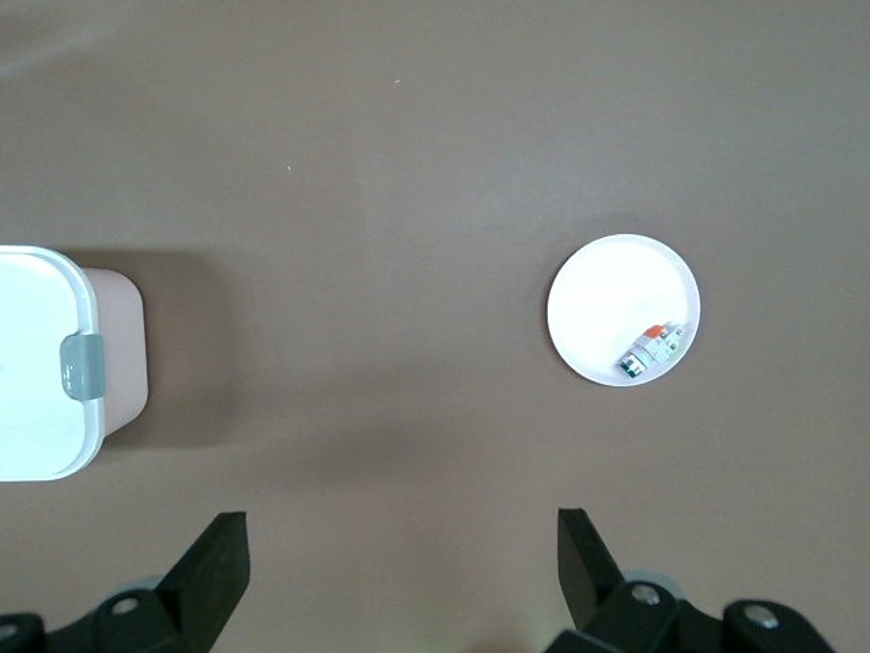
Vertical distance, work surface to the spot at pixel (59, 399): 6 inches
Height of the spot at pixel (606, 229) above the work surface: 0 inches
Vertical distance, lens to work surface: 26 inches
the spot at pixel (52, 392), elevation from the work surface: 6 inches
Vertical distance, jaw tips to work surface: 20 inches
